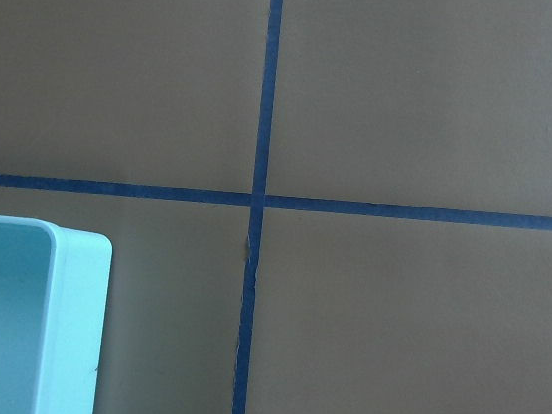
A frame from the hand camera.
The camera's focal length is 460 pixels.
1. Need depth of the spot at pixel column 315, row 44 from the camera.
37.4 cm.
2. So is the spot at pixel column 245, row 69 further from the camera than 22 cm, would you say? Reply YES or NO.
YES.
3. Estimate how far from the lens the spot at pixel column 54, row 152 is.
37.9 cm.
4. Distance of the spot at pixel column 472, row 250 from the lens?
35.8 cm.
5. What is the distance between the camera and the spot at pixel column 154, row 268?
36.9 cm.
